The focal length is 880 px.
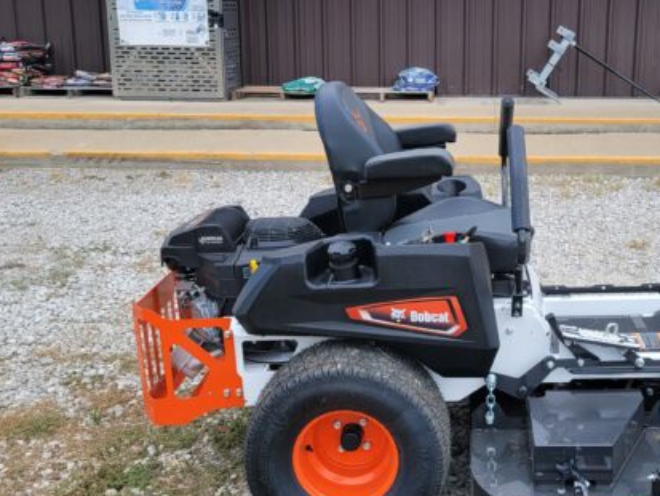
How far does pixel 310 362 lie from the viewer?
8.60 ft

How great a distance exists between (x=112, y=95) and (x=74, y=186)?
2.94 metres

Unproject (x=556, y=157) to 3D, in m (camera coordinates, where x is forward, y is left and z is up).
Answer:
(7.35, -1.94, 0.77)

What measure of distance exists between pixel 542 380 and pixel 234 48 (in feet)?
25.8

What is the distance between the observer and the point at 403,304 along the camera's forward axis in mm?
2588

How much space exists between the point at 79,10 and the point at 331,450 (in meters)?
8.75

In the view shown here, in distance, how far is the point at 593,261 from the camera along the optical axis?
5.11m

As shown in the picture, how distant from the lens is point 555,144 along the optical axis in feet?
25.9

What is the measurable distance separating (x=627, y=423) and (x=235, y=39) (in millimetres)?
8139

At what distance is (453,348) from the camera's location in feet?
8.60

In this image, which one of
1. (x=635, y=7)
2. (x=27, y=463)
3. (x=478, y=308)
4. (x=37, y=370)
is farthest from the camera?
(x=635, y=7)

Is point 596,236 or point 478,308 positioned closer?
point 478,308

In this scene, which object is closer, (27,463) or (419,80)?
(27,463)

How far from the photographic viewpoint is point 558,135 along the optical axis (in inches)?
328

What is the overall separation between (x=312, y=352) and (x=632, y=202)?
4427 millimetres

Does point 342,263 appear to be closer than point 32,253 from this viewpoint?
Yes

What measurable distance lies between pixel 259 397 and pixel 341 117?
952 mm

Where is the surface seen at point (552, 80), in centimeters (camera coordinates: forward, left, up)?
(978, -254, 191)

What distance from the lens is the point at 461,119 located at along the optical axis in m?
8.52

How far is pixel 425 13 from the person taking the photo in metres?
9.75

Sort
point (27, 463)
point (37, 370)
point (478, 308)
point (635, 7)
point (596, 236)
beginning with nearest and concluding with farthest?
point (478, 308), point (27, 463), point (37, 370), point (596, 236), point (635, 7)

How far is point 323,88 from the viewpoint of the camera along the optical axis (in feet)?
10.3

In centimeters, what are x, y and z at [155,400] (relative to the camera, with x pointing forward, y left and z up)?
(288, 54, -48)
